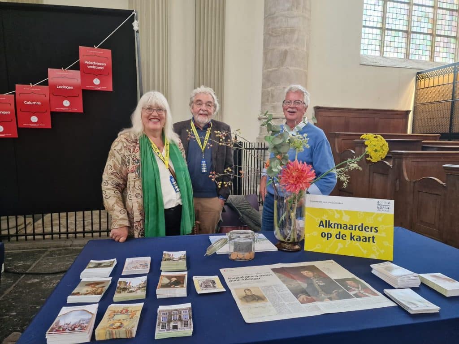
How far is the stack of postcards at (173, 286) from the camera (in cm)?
105.5
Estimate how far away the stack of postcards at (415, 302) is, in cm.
97.6
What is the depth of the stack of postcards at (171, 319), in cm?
86.0
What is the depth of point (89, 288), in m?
1.026
